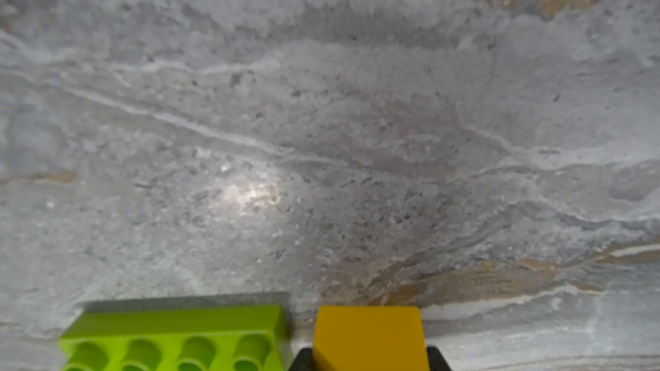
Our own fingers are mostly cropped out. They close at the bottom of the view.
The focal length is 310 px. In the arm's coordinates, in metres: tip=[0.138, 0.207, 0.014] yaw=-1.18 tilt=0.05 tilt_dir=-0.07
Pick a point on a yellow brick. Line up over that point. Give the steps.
Yellow brick: at (369, 336)
Where the gripper would land: (374, 366)
Error right in the image ≈ -0.001 m
Error up in the image ≈ 0.013 m
Image right, in the arm's axes = (cos(yaw), sin(yaw)) = (cos(-1.18), sin(-1.18)) = (0.381, -0.925)
Image up, in the arm's axes = (-sin(yaw), cos(yaw)) = (0.925, 0.381)
Move = error right × image right + error up × image up = -0.001 × (0.381, -0.925) + 0.013 × (0.925, 0.381) = (0.012, 0.006) m
Goal = tip + move = (0.138, 0.207) + (0.012, 0.006) = (0.150, 0.213) m
Distance to move = √(0.012² + 0.006²) = 0.013 m
Lined up before moving (within 0.02 m)? 0.013 < 0.02, so yes
